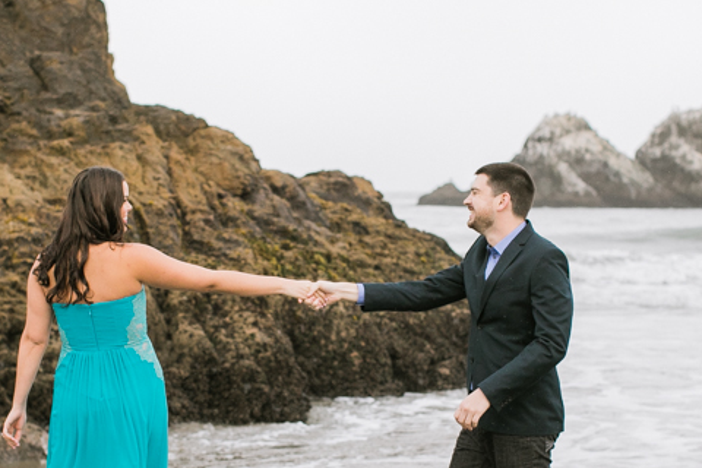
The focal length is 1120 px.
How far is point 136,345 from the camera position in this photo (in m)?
4.24

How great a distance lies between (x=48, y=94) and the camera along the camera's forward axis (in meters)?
12.4

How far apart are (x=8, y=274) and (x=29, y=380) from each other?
597cm

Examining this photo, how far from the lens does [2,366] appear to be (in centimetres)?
963

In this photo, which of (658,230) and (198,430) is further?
(658,230)

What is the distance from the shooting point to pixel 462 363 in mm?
13818

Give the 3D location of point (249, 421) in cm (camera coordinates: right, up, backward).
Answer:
(-101, -187, -1106)

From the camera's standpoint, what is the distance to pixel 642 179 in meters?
54.1

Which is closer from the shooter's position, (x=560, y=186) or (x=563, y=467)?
(x=563, y=467)

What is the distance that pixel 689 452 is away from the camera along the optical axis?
31.1 ft

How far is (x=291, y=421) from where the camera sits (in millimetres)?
11230

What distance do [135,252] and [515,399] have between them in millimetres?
1498

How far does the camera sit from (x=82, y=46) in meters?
13.4

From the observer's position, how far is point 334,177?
16739 millimetres

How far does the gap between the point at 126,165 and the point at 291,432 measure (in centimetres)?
357

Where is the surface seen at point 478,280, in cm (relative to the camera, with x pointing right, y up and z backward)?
(47, -17, -419)

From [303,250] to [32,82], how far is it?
3.59m

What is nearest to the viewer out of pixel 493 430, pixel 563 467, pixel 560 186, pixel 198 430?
pixel 493 430

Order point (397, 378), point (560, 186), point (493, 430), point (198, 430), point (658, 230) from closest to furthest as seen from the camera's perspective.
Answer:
point (493, 430)
point (198, 430)
point (397, 378)
point (658, 230)
point (560, 186)

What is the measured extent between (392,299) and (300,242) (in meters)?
8.83

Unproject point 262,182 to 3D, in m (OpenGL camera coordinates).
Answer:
(-1.10, 0.64, -13.91)

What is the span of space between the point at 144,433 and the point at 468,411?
48.2 inches

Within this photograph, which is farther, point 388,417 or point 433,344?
point 433,344
